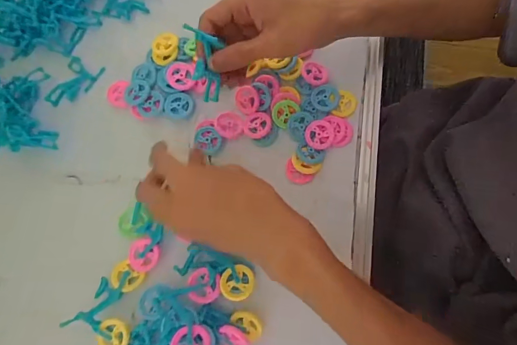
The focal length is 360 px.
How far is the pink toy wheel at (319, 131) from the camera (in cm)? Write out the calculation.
Opposite edges: (321, 119), (321, 151)
Actual span ≈ 3.2 cm
Apparent span = 151 - 119 = 32 px
Depth = focal length × actual span / apparent span = 360 × 3.2 / 32 = 36.0 cm
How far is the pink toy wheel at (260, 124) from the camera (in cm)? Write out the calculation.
Opposite edges: (243, 125), (273, 126)
Actual span ≈ 3.0 cm
Apparent span = √((273 - 243)² + (126 - 125)²) = 30 px
Depth = focal length × actual span / apparent span = 360 × 3.0 / 30 = 36.0 cm
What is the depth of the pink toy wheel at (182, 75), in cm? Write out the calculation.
Opposite edges: (180, 61), (180, 91)
Actual span ≈ 3.2 cm
Apparent span = 91 - 61 = 30 px
Depth = focal length × actual span / apparent span = 360 × 3.2 / 30 = 38.4 cm
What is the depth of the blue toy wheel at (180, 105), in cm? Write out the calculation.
Opposite edges: (163, 105), (195, 105)
Actual span ≈ 3.3 cm
Apparent span = 195 - 163 = 32 px
Depth = focal length × actual span / apparent span = 360 × 3.3 / 32 = 37.1 cm
